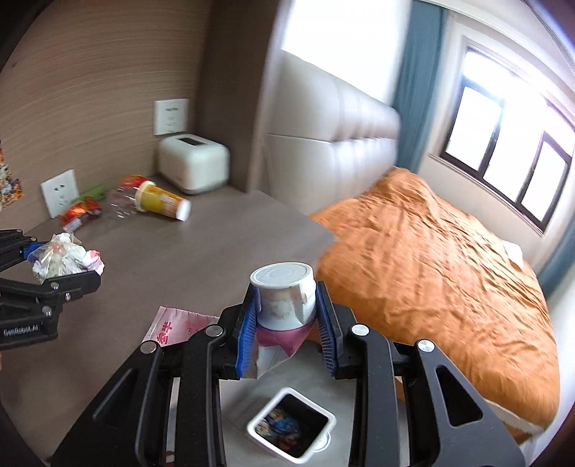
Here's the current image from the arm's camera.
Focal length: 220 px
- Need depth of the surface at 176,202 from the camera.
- About 0.319 metres.
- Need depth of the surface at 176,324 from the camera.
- About 0.145 metres.
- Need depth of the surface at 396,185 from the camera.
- About 1.324 metres.
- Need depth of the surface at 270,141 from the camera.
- About 0.577 metres.
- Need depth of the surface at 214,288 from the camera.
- About 0.252 metres.
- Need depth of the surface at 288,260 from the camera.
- About 0.315 metres.
